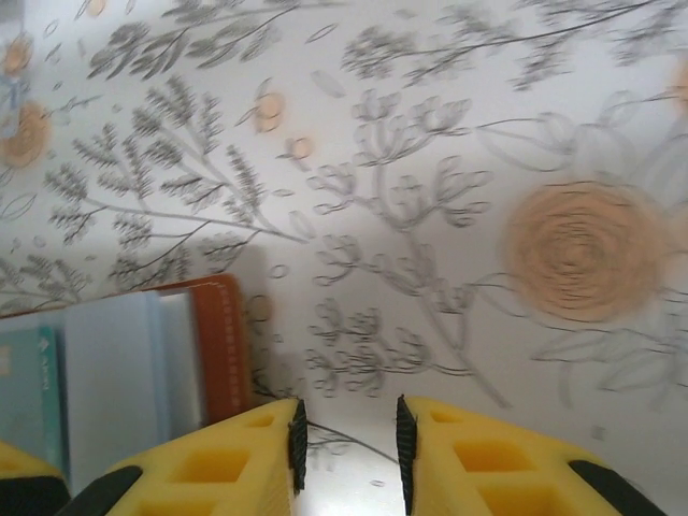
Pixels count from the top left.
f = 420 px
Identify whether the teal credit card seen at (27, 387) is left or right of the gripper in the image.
Left
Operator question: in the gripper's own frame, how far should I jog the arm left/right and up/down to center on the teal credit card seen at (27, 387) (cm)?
Left 10.6 cm / down 2.5 cm
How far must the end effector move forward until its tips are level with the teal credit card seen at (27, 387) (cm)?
3.7 cm
